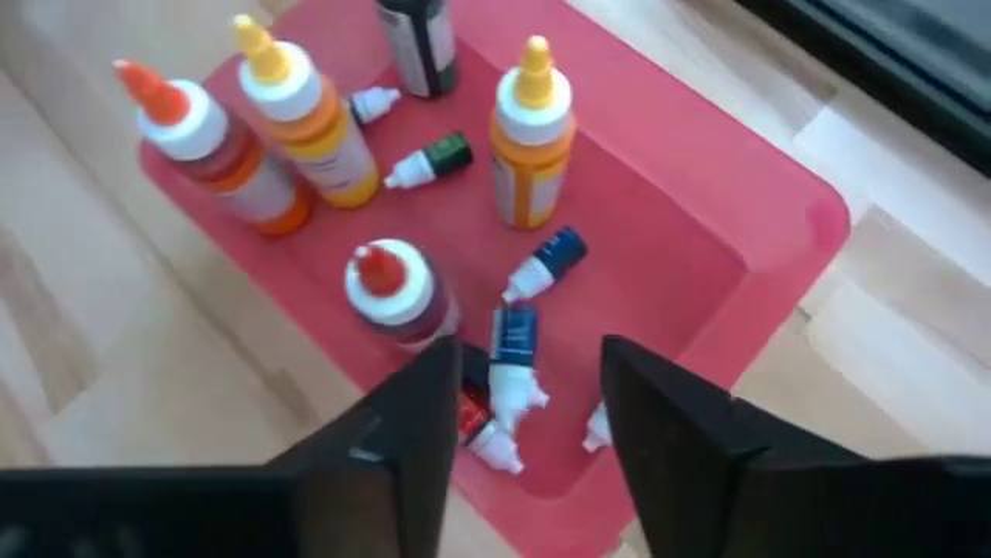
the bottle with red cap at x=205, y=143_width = 32 millimeters
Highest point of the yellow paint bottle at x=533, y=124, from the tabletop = 114 millimeters
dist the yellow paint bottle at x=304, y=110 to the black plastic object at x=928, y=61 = 320 millimeters
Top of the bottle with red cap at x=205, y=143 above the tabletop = 113 millimeters
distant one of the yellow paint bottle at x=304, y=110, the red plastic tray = The red plastic tray
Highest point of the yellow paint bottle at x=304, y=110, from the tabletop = 112 millimeters
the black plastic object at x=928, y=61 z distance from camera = 268 millimeters
